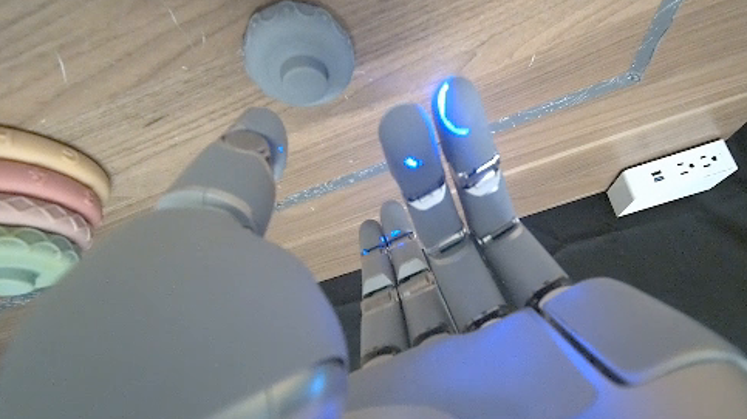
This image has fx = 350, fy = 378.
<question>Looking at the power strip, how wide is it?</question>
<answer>6.5 cm</answer>
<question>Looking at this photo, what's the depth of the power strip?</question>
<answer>47.1 cm</answer>
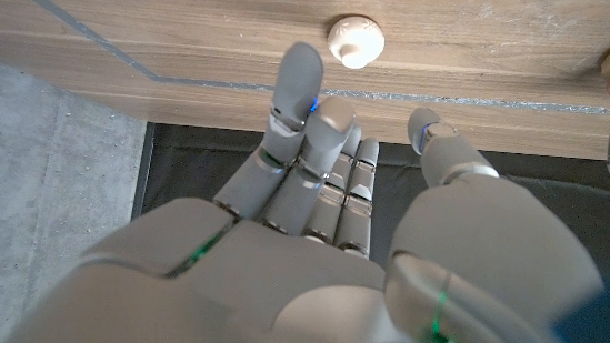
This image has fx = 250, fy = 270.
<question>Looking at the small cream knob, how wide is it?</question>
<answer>4.5 cm</answer>
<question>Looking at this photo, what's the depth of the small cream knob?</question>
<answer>21.4 cm</answer>
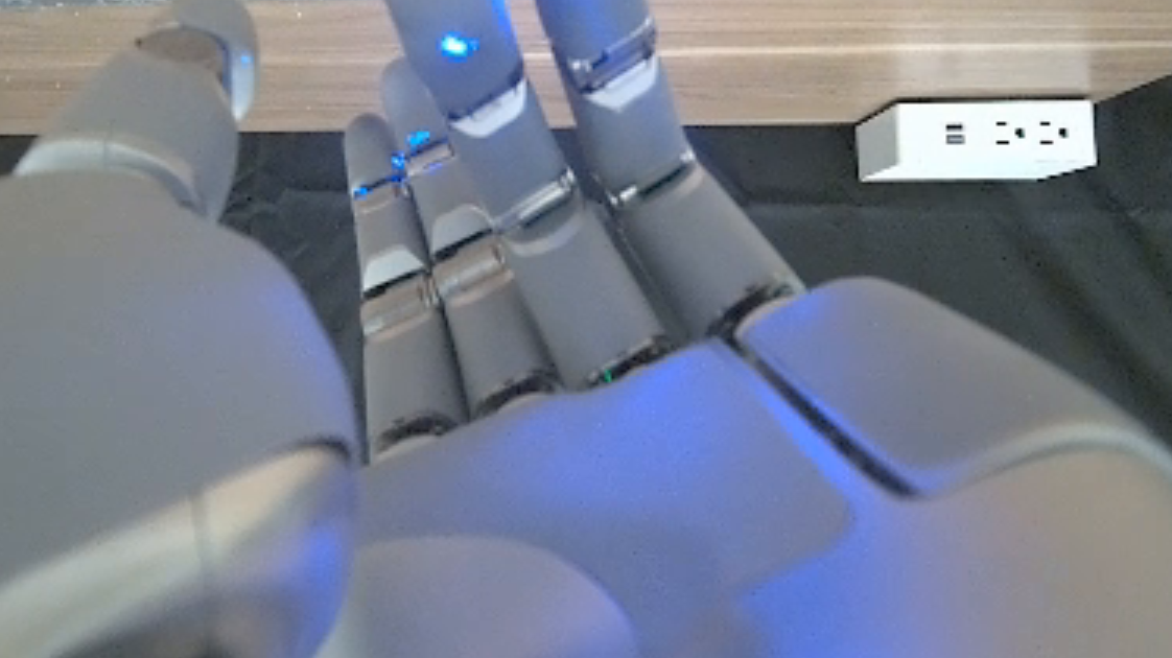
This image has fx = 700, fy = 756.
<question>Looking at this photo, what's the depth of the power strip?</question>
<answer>50.5 cm</answer>
